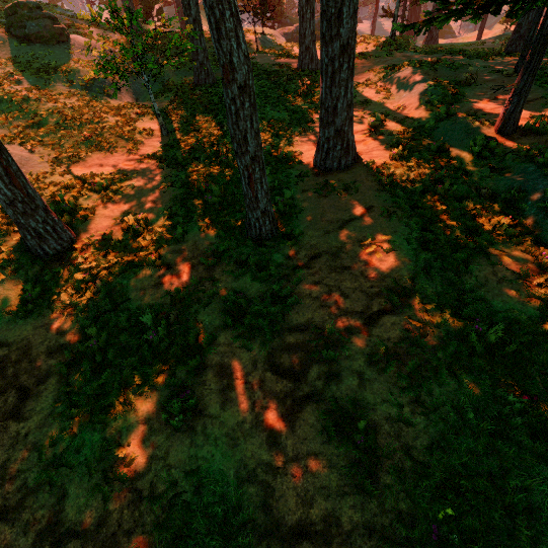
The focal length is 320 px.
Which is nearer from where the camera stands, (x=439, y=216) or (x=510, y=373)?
(x=510, y=373)

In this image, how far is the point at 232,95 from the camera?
5.84 meters

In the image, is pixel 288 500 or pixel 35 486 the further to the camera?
pixel 35 486

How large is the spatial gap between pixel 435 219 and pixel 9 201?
10.1m

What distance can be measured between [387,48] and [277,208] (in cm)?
1627

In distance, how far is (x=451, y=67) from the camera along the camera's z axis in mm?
14304

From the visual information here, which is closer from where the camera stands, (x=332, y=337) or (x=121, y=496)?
(x=121, y=496)

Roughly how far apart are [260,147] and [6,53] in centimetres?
1993

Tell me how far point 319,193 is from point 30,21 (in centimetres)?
2012

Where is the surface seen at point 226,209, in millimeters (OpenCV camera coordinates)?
(-1429, -1951, 9517)

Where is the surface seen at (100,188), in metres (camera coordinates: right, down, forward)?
(-5.87, -2.90, 10.62)

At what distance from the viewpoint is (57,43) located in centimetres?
1761

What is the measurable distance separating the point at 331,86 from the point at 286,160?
2997 mm

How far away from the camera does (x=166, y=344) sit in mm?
6246

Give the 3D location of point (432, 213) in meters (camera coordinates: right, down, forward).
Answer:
(3.87, -1.51, 8.01)

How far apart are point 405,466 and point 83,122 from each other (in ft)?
54.8

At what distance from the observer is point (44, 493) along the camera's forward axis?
4.79 meters

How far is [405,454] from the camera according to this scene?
4510 mm

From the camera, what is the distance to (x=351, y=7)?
7.42m

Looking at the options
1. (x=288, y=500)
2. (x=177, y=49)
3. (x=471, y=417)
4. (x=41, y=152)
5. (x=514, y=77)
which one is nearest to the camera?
(x=288, y=500)

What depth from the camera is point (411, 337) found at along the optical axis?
5754 mm

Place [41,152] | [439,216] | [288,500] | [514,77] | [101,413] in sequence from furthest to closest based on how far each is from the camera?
[514,77] > [41,152] > [439,216] > [101,413] > [288,500]

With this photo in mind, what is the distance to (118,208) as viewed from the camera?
33.2 ft
